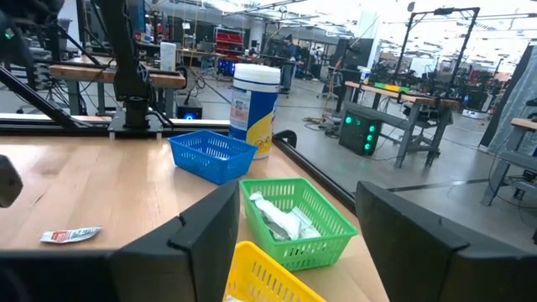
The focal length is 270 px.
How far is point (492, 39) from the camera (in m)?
3.86
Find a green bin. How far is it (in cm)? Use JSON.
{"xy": [300, 254], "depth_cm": 33.6}
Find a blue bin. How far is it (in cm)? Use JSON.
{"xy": [219, 159], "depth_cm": 50.6}
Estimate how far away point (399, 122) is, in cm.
286.3
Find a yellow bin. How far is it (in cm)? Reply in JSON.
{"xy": [262, 281], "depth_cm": 26.9}
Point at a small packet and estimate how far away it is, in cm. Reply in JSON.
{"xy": [65, 236], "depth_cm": 34.3}
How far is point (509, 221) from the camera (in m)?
2.10
